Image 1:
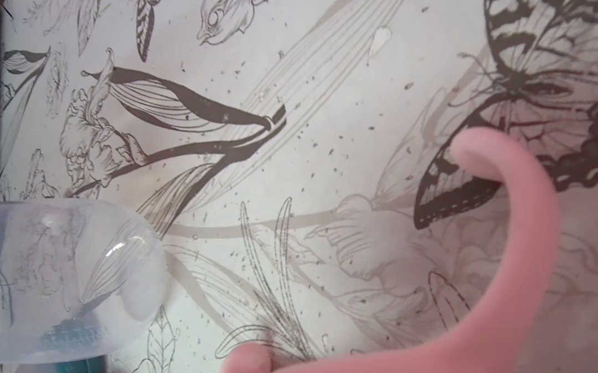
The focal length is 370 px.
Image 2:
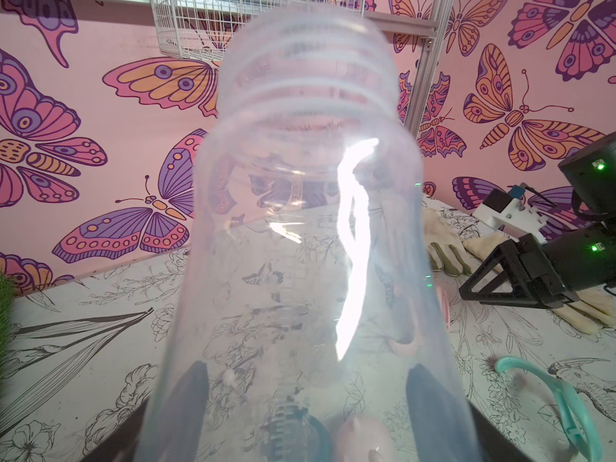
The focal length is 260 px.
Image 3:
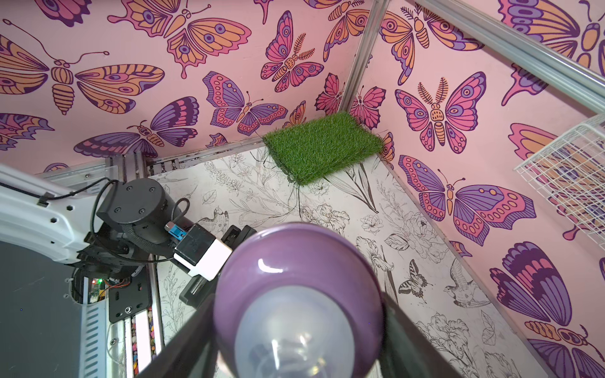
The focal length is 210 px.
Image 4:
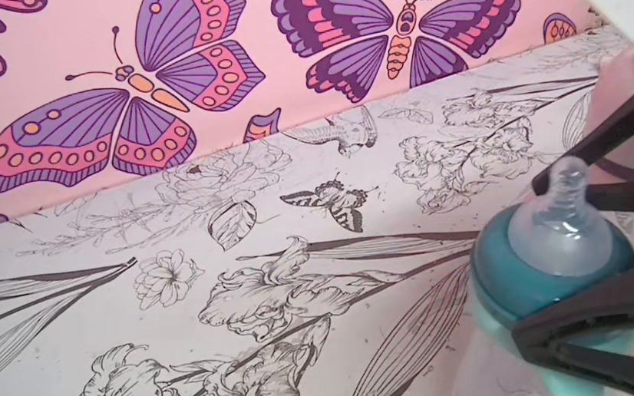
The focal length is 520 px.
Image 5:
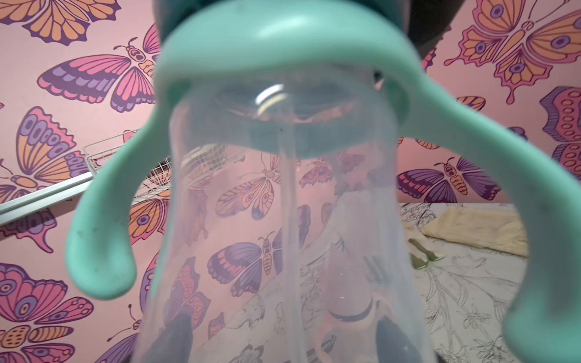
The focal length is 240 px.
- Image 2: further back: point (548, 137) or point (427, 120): Point (427, 120)
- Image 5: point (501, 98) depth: 52.4 centimeters
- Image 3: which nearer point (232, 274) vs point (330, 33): Point (232, 274)
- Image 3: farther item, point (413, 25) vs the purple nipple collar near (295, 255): Point (413, 25)
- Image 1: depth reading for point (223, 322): 18.4 centimeters
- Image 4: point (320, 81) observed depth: 65.1 centimeters
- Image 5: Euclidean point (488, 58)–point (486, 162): 62.5 centimeters
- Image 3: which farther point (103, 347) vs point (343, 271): Point (103, 347)
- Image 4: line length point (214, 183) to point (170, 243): 8.9 centimeters
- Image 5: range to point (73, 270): 6.2 centimeters
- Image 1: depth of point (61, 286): 18.2 centimeters
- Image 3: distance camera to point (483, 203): 51.8 centimeters
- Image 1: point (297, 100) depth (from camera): 16.9 centimeters
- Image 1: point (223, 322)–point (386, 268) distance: 9.5 centimeters
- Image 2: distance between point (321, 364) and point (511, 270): 25.0 centimeters
